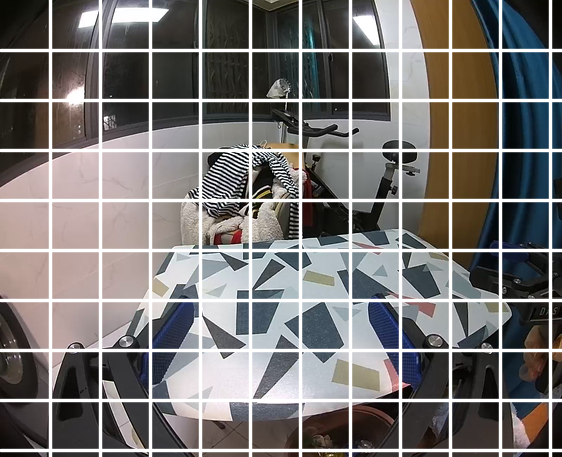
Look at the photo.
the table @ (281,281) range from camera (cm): 57
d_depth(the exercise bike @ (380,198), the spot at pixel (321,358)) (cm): 79
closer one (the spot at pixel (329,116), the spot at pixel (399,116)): spot at pixel (399,116)
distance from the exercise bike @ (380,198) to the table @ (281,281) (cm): 87
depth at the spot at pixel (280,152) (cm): 108
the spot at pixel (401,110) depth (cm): 106
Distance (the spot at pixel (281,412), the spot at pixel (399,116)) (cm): 153
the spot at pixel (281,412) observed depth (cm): 25
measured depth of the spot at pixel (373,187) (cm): 138
